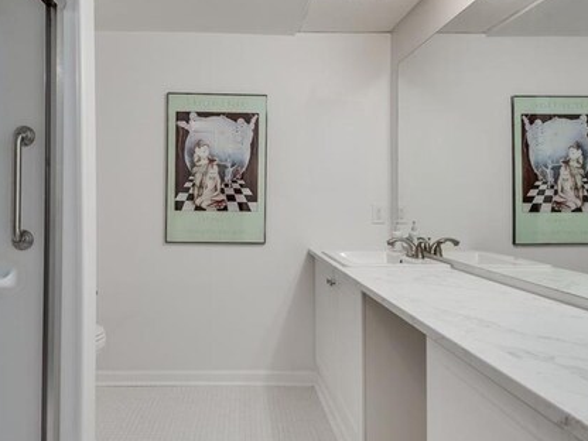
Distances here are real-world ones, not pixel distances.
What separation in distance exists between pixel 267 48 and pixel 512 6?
4.66 feet

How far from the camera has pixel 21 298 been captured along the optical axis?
167 centimetres

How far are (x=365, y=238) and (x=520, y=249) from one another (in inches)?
47.0

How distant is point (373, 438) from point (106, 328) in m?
1.73

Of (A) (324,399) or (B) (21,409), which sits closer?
(B) (21,409)

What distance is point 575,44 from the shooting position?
149 cm

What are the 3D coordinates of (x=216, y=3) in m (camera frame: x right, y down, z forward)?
(-0.42, -1.17, 2.27)

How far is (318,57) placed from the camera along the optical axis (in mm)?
2796

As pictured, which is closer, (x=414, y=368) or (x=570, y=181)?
(x=570, y=181)

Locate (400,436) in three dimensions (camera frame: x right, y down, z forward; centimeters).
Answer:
(40, 83, 184)

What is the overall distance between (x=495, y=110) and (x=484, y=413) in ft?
4.00

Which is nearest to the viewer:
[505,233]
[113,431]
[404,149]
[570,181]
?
[570,181]

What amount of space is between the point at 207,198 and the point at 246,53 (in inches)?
37.8

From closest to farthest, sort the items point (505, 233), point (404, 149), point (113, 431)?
point (505, 233) → point (113, 431) → point (404, 149)

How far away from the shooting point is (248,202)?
109 inches

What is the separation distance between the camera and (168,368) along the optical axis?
2.77m

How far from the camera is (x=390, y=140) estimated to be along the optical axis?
2885mm

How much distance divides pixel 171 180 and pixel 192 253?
484 mm

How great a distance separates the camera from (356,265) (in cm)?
224

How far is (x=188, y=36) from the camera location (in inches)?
104

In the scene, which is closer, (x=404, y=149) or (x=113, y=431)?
(x=113, y=431)

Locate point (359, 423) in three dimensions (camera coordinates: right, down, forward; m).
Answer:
(0.25, 0.82, 1.89)

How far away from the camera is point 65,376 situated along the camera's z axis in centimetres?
171
